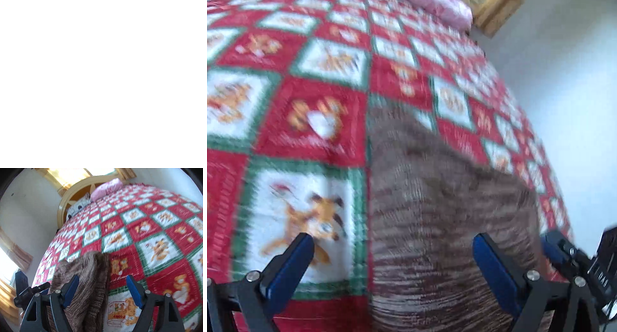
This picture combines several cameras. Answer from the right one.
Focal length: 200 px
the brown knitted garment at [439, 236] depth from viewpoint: 11.8 centimeters
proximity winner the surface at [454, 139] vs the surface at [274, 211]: the surface at [274, 211]
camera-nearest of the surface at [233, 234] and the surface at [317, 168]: the surface at [233, 234]
